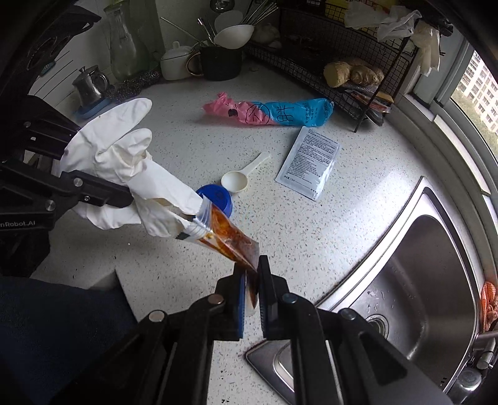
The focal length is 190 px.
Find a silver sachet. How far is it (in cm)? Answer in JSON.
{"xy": [311, 162], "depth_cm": 24.3}
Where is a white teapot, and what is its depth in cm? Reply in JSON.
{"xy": [176, 62], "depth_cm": 28.9}
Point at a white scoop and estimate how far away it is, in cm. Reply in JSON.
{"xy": [240, 178], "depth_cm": 23.1}
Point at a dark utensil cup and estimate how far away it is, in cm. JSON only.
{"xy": [221, 62], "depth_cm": 29.7}
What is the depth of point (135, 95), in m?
0.313
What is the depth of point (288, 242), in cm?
19.9
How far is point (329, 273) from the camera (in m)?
0.184
